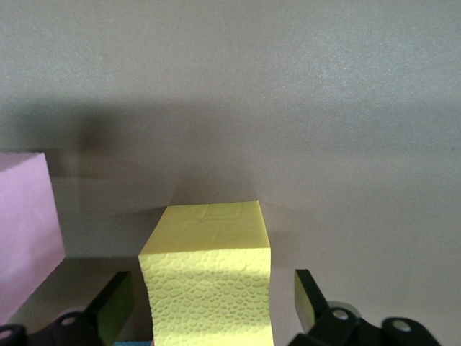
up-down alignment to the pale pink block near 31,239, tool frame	1.0 inches up.
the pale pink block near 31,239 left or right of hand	Left.
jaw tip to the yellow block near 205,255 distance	1.9 inches.
